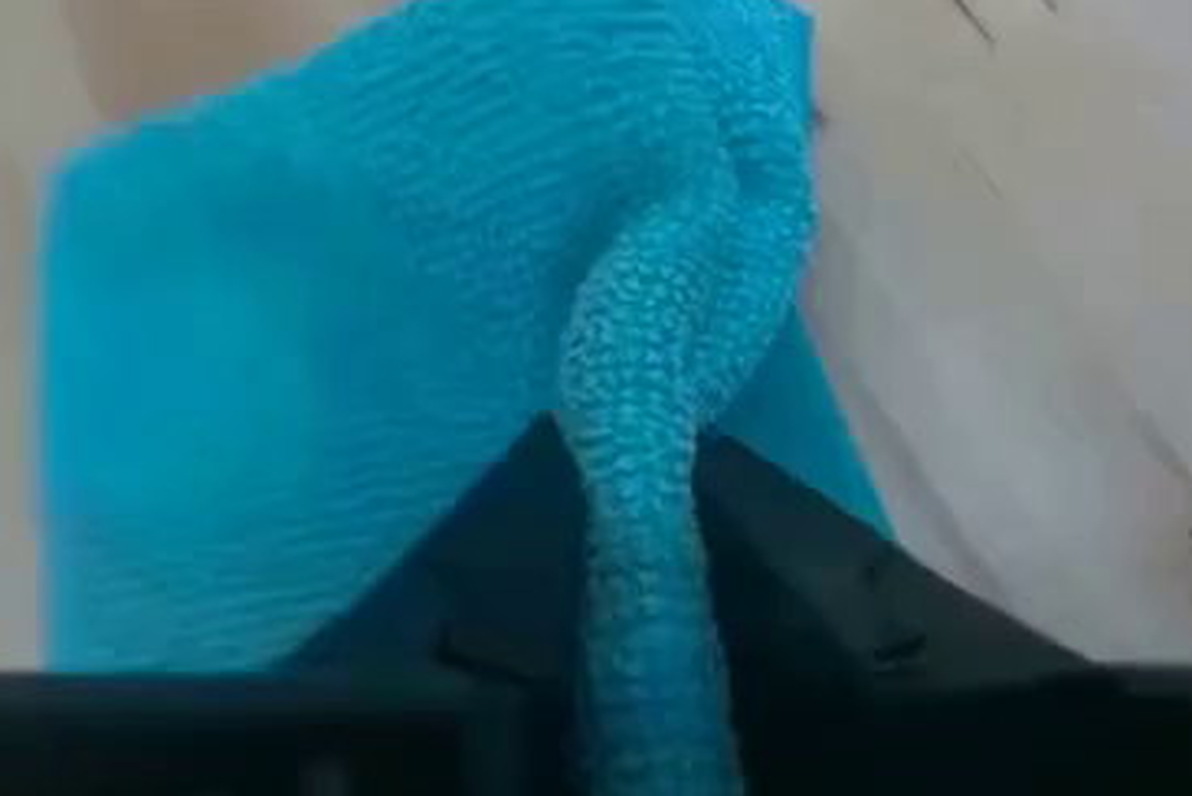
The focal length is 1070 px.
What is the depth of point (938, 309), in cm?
13.3
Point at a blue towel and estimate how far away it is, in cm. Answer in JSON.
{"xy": [669, 345], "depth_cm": 10.0}
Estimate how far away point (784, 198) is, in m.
0.12
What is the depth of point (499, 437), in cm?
12.0
